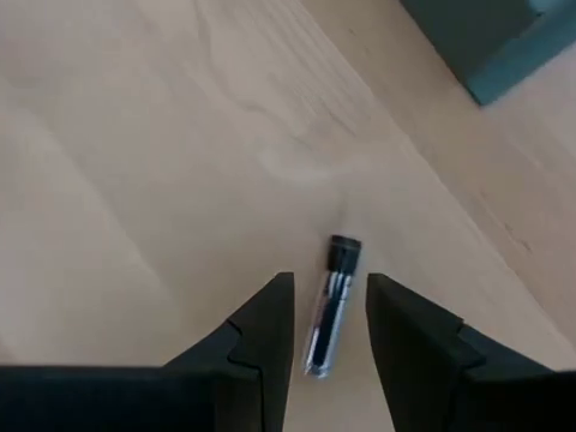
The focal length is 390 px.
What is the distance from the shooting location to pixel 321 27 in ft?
0.424

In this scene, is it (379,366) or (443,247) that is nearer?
(379,366)

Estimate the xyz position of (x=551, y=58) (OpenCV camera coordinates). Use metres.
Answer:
(0.093, -0.056, 0.135)

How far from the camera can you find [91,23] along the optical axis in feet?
0.399

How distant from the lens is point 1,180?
114 mm

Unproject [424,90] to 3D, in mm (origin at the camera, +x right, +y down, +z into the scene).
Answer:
(46, -42, 131)

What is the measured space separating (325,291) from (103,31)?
0.106 meters

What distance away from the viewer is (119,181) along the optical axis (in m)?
0.118

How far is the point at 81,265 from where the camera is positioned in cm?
11.4

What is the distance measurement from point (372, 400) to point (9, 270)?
0.372 feet

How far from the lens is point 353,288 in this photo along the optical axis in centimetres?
12.1

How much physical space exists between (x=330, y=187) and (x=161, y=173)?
52mm

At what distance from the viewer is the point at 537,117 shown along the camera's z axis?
134mm

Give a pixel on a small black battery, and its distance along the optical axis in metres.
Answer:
(333,299), 0.119 metres

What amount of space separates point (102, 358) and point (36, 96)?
80mm

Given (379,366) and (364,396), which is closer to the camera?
(379,366)

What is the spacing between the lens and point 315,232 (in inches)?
4.80

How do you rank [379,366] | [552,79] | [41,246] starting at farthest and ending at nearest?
1. [552,79]
2. [41,246]
3. [379,366]
